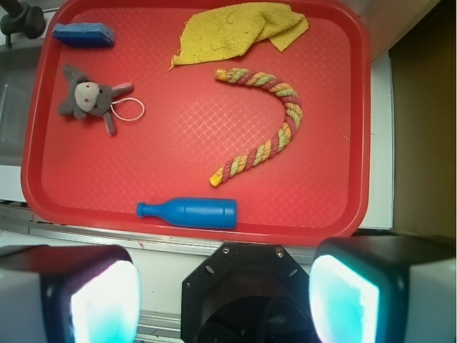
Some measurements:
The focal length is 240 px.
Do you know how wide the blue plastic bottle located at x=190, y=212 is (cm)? 3 cm
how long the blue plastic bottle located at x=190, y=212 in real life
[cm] 11 cm
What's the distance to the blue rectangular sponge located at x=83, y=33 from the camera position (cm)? 28 cm
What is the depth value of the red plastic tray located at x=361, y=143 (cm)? 26 cm
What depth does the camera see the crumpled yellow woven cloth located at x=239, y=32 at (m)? 0.27 m
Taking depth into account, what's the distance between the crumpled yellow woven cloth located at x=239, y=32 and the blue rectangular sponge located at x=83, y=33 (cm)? 19 cm
